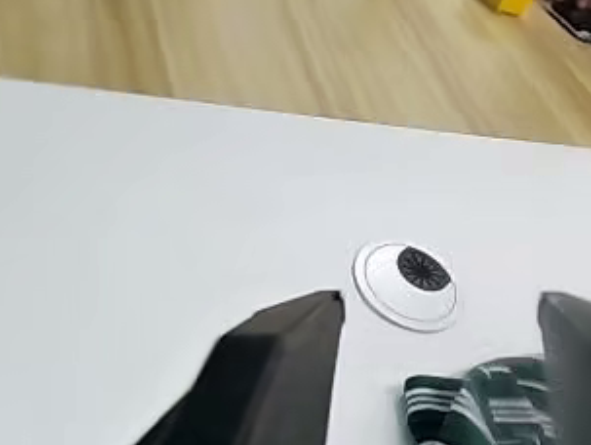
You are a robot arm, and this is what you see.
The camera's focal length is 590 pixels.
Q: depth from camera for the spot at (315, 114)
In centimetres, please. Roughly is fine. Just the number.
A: 38
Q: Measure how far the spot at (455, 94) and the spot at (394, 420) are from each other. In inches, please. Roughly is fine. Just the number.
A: 12
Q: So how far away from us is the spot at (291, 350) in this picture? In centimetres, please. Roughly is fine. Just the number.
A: 8
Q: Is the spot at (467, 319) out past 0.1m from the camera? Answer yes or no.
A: yes
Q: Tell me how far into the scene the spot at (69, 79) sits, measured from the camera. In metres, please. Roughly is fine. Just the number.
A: 0.34
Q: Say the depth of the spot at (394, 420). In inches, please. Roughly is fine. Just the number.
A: 9
